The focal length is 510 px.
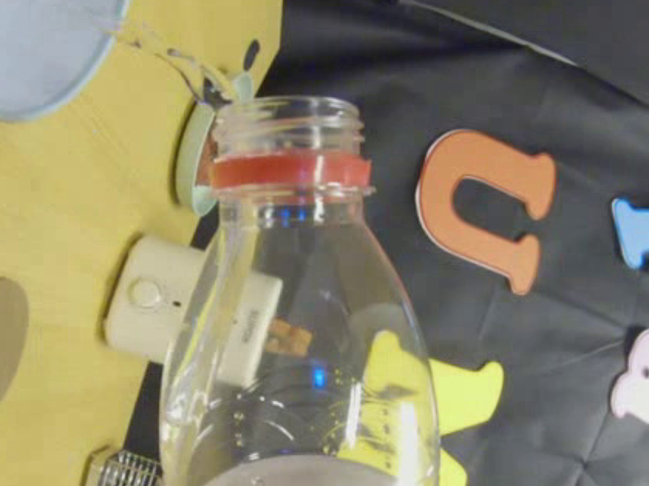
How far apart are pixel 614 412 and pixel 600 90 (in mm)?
933

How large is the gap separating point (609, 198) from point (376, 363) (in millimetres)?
1239

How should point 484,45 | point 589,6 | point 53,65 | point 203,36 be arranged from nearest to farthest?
point 53,65, point 203,36, point 589,6, point 484,45

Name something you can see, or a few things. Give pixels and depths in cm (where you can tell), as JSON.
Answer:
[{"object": "clear plastic bottle", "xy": [299, 377]}, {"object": "red ring", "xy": [291, 168]}, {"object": "metal clip", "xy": [129, 482], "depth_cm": 51.0}]

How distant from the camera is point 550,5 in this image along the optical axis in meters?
0.928

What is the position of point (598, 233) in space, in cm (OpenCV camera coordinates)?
(64.3, -5.2, 107.7)

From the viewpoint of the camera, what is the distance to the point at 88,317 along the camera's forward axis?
0.448m

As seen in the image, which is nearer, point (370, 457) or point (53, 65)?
point (370, 457)

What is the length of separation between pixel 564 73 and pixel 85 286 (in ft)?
3.964

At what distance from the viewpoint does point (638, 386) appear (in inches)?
40.59

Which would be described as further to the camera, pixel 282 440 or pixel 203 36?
pixel 203 36

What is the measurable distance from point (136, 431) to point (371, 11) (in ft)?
3.531

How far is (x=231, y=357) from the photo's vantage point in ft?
0.303

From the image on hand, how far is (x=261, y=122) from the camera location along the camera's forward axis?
10.1 cm

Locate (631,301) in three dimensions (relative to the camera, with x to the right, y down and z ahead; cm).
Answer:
(74.8, 12.8, 107.0)

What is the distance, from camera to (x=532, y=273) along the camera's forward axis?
3.277 ft

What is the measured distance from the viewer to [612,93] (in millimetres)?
1148

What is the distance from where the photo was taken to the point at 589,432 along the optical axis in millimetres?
968
